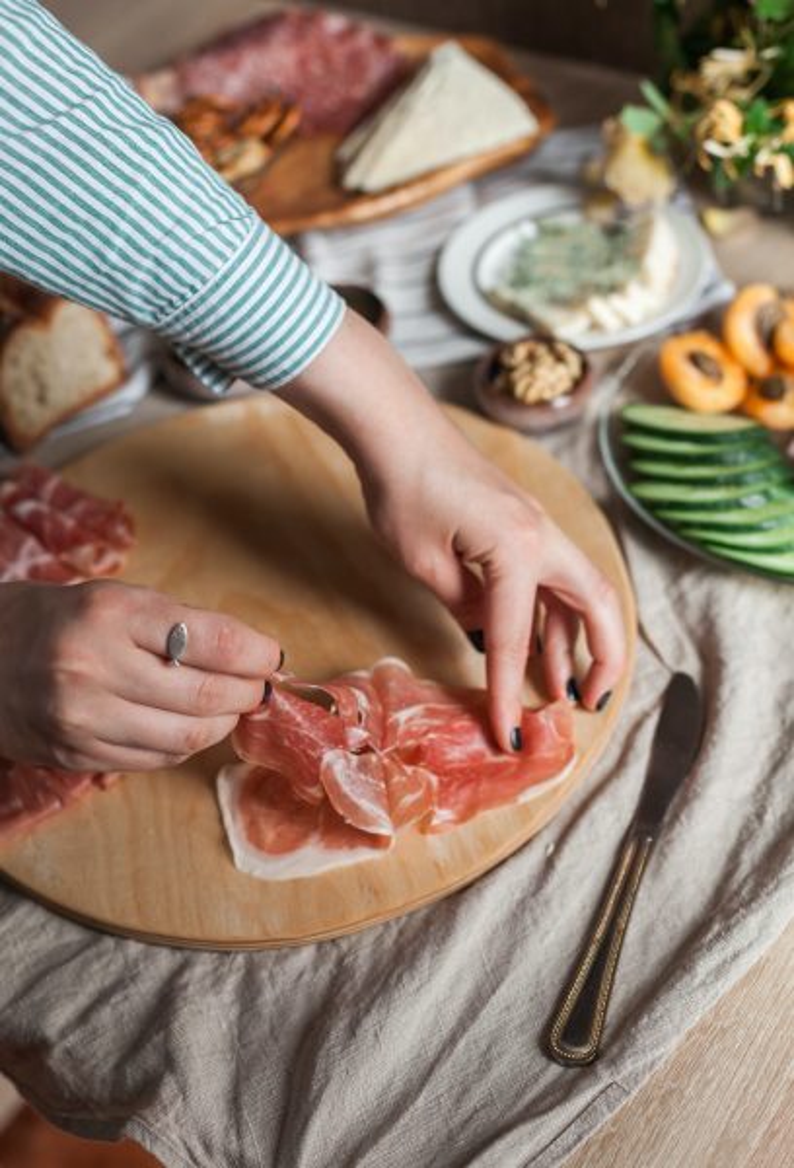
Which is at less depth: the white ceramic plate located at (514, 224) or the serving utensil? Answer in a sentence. The nearer to the camera, of the white ceramic plate located at (514, 224) and the serving utensil, is the serving utensil.
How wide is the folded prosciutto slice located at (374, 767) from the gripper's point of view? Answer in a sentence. The folded prosciutto slice located at (374, 767) has a width of 89 millimetres.
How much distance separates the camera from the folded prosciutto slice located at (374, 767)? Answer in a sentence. Along the camera's viewing axis, the folded prosciutto slice located at (374, 767) is 917 millimetres out.
